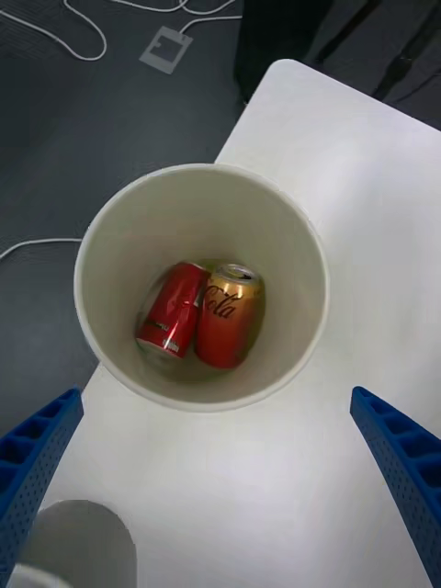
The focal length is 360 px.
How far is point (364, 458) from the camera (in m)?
0.496
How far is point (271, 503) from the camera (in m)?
0.467
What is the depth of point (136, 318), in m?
0.457
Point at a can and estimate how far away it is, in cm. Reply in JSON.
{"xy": [229, 312], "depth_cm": 40.2}
